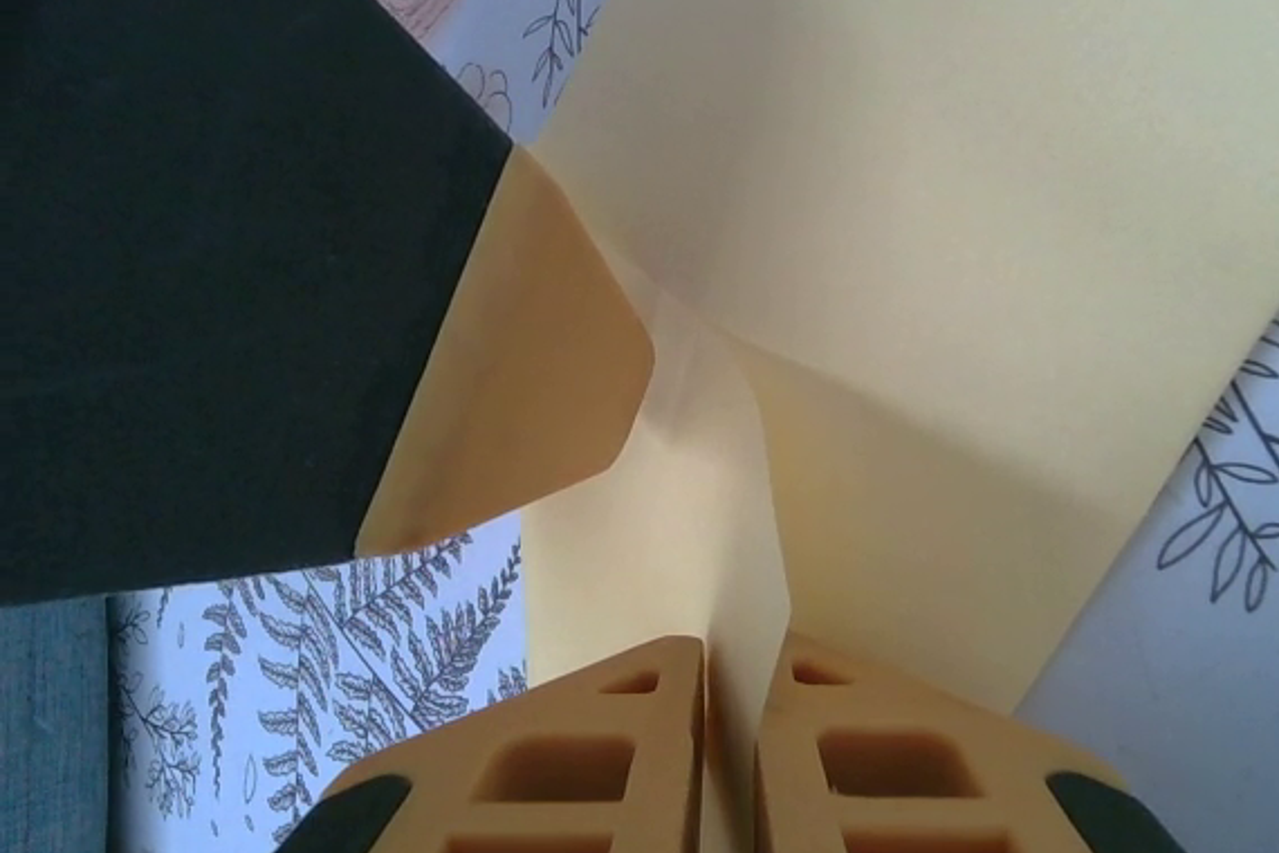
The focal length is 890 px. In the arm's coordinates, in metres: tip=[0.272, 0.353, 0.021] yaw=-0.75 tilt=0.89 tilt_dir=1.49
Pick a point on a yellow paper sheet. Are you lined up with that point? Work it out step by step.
Yellow paper sheet: pixel (974, 122)
Spot straight below the gripper: (762, 669)
Gap right in the image ≈ 0.029 m
Gap up in the image ≈ 0.057 m
Image right, in the arm's axes = (cos(yaw), sin(yaw)) = (cos(-0.75), sin(-0.75)) = (0.732, -0.682)
Image up, in the arm's axes = (-sin(yaw), cos(yaw)) = (0.682, 0.732)
Move = gap right × image right + gap up × image up = 0.029 × (0.732, -0.682) + 0.057 × (0.682, 0.732) = (0.060, 0.022) m
Goal = tip + move = (0.272, 0.353) + (0.060, 0.022) = (0.332, 0.375) m
Distance to move = √(0.060² + 0.022²) = 0.064 m
Lined up (within 0.02 m)? 0.064 ≥ 0.02, so no
